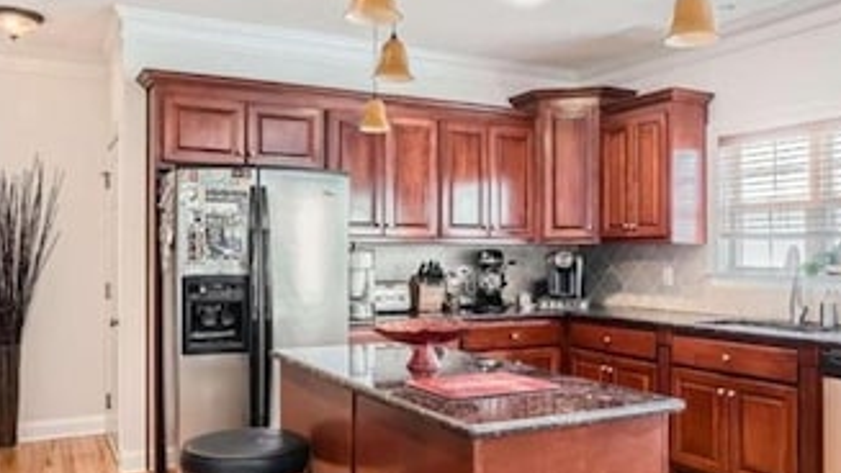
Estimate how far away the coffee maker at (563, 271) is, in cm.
583.4
